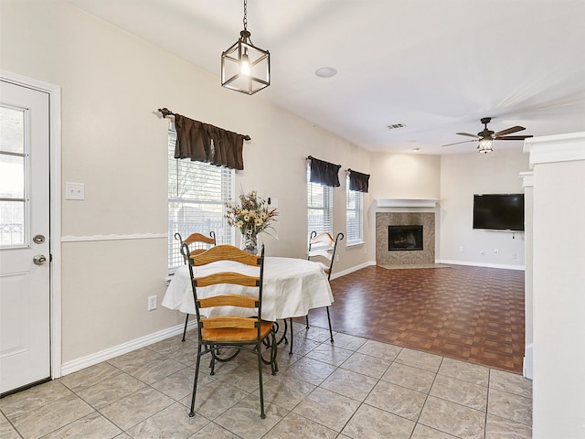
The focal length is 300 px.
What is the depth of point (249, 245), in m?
2.60
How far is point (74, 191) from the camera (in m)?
2.25
